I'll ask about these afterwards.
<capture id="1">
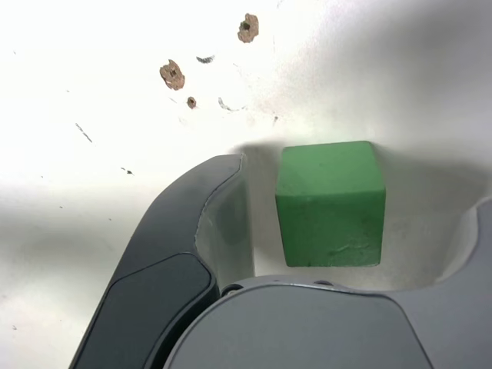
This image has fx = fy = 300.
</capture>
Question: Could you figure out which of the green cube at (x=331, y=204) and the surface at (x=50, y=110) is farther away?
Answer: Probably the surface at (x=50, y=110).

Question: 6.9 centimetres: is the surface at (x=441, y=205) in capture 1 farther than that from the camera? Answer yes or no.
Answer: yes

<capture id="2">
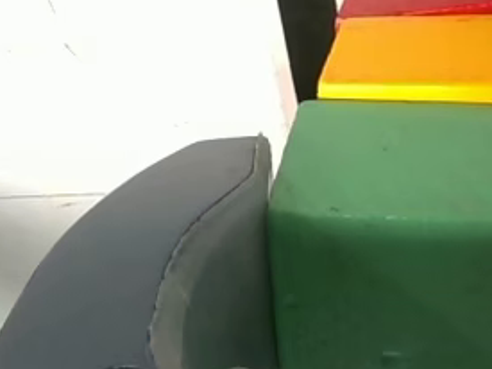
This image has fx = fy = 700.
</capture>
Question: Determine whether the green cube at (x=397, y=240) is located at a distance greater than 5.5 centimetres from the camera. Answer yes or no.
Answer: yes

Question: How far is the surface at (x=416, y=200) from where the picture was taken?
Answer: About 11 centimetres.

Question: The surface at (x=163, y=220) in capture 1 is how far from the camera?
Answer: Approximately 9 centimetres.

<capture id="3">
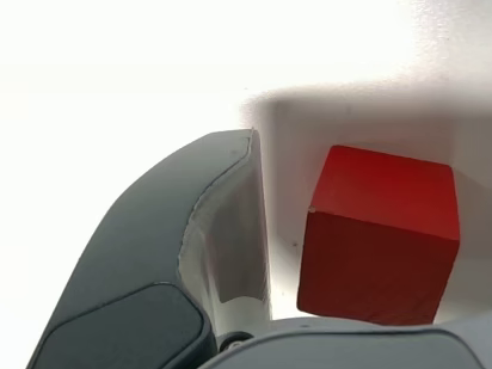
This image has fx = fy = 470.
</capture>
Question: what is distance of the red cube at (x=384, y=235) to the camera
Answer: 12 centimetres or so.

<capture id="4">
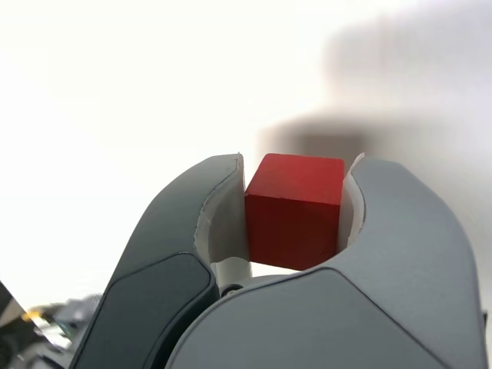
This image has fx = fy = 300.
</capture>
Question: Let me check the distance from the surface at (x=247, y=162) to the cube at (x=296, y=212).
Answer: They're about 12 centimetres apart.

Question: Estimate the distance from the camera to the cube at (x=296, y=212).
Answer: Estimated at 11 centimetres.

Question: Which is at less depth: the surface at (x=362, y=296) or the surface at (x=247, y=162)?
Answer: It's the surface at (x=362, y=296).

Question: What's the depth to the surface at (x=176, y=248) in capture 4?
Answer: That's 8 centimetres.

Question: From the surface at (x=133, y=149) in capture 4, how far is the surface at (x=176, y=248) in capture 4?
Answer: Close to 20 centimetres.

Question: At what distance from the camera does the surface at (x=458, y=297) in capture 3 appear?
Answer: 17 centimetres, roughly.

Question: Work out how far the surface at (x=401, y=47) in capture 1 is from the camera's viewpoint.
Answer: Maybe 11 centimetres.

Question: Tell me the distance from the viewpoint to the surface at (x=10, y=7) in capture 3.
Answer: Roughly 17 centimetres.

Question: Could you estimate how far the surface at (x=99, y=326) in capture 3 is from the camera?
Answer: The depth is 7 centimetres.

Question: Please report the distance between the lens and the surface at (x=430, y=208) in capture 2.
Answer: Roughly 11 centimetres.

